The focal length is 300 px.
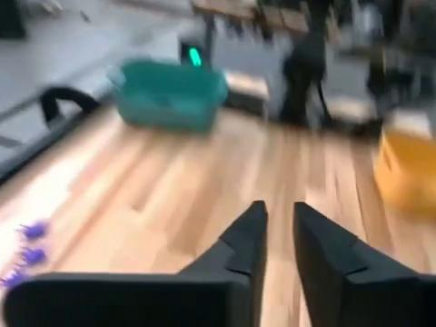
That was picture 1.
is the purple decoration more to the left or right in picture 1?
left

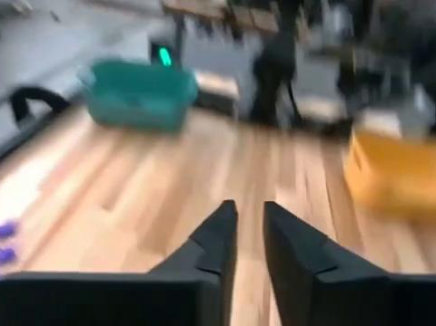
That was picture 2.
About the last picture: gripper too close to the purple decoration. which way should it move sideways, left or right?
right

